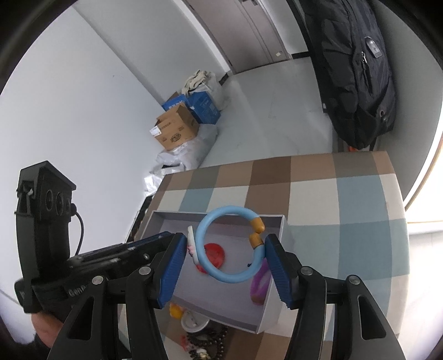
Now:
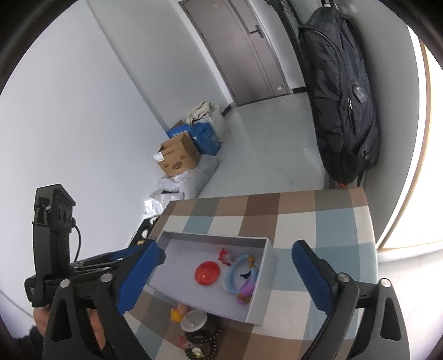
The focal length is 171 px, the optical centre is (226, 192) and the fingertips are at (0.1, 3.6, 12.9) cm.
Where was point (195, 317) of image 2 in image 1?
[197, 315]
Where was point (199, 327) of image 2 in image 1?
[201, 328]
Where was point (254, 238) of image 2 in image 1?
[266, 216]
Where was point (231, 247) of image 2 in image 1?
[237, 227]
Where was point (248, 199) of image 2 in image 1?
[253, 165]
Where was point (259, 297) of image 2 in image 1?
[274, 290]
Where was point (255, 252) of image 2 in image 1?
[269, 233]
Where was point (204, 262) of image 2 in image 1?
[205, 245]
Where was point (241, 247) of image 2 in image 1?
[250, 227]
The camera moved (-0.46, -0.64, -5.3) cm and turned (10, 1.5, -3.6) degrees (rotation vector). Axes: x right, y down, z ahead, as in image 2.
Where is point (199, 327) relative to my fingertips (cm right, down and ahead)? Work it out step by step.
In image 1: (201, 328)
Lens distortion: large, but it mostly cancels out here
With the camera's turn undone = (201, 328) rotated by (-10, -1.5, 3.6) degrees = (180, 384)
Shift in y = 384 − 327 = 57 px
Pixels from centre = 384 − 192 = 192 px
Depth = (focal length × move down − pixels from centre × move ahead) ÷ shift = (171 × (-0.64) − 192 × (-5.3)) ÷ 57 = (-109.44 − (-1017.6)) ÷ 57 = 908.16 ÷ 57 = 15.9 cm
Right of the camera ≈ -3.3 cm
Down from the camera ≈ 16.5 cm
Offset = (right, down, depth) − fingertips = (-3.3, 16.5, 15.9) − (0.1, 3.6, 12.9) = (-3.4, 12.9, 3.0) cm
Between the fingers? no
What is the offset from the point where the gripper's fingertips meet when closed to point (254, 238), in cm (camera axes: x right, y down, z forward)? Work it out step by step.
In image 1: (266, 216)
Lens distortion: too large to triangulate
Depth by eye ≈ 18.9 cm
Right of the camera ≈ 3.2 cm
Down from the camera ≈ 5.3 cm
Offset = (right, down, depth) − fingertips = (3.2, 5.3, 18.9) − (0.1, 3.6, 12.9) = (3.1, 1.7, 6.0) cm
Between the fingers? no
